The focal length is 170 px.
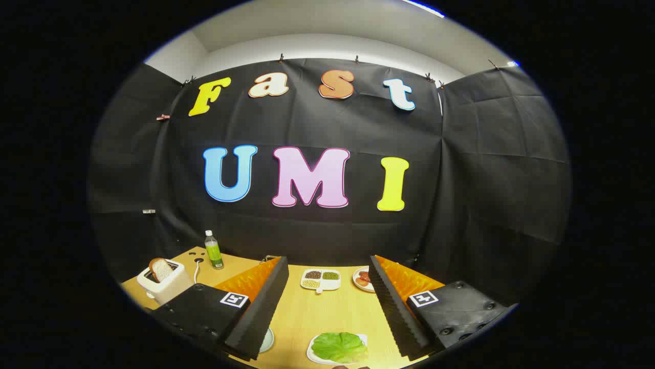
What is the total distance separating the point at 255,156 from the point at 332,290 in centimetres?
76.4

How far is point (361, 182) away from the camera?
0.799 metres

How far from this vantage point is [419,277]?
0.307 ft

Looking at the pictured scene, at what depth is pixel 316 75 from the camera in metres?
0.754

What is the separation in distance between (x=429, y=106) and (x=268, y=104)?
0.977 metres

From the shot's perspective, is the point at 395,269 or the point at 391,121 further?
the point at 391,121

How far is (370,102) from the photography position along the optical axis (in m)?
0.789

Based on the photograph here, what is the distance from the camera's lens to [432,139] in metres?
0.829

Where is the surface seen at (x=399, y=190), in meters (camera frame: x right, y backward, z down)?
(0.349, -0.822, -0.006)

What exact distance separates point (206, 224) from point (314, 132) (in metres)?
0.834

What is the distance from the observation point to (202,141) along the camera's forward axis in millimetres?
713

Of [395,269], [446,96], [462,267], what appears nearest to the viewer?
[395,269]

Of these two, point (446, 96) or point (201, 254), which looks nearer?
point (201, 254)

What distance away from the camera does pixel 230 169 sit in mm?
737

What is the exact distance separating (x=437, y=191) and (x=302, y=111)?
0.903 m

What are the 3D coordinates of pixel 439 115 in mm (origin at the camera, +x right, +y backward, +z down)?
(704, -826, -570)

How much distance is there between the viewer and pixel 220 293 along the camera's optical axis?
6.1cm

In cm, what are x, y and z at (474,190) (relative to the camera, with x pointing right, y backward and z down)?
(74.0, -64.6, -0.3)

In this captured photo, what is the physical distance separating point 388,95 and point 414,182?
60.4 cm

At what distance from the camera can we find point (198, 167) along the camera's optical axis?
0.720 m

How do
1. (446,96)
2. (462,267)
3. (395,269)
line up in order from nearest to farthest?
1. (395,269)
2. (462,267)
3. (446,96)

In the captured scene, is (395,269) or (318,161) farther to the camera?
(318,161)

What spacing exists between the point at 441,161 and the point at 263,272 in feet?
3.438
